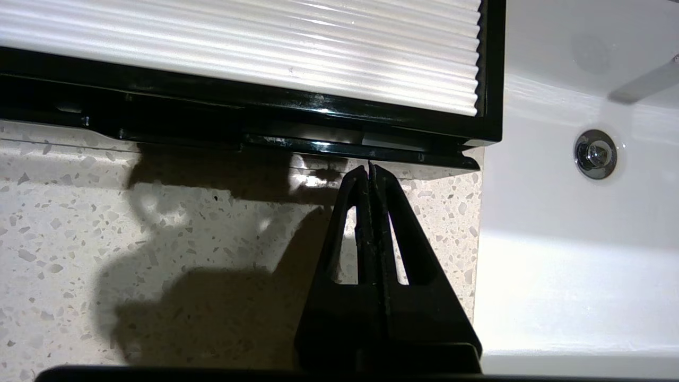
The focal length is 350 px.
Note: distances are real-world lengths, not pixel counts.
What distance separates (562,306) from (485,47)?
336 mm

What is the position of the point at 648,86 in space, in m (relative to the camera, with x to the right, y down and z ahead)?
(0.325, -0.115, 0.361)

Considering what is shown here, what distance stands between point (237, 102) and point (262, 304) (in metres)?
0.101

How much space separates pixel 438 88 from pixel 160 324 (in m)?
0.152

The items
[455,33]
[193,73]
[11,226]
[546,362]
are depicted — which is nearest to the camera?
[193,73]

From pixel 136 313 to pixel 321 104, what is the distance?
126 millimetres

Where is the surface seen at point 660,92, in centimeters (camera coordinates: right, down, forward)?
(34.6, -11.2, 37.0)

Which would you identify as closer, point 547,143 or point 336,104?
point 336,104

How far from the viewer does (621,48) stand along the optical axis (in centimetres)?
30.0

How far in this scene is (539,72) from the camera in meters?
0.349

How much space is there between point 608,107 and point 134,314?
49.4cm

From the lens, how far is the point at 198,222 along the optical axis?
0.524 ft

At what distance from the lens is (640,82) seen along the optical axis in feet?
1.166

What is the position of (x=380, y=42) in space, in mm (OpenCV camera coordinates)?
(13, -50, 112)

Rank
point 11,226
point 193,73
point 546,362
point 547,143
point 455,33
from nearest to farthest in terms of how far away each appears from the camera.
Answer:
point 193,73
point 455,33
point 11,226
point 546,362
point 547,143

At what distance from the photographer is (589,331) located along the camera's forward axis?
35.3 cm

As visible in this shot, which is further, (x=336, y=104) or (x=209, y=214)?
(x=209, y=214)

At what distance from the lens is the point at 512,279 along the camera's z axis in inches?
13.58

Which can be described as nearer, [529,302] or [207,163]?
[207,163]

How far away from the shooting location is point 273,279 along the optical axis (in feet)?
0.543

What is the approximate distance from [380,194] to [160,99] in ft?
0.239

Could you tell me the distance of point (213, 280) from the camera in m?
0.160

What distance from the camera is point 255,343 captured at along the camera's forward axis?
0.530ft
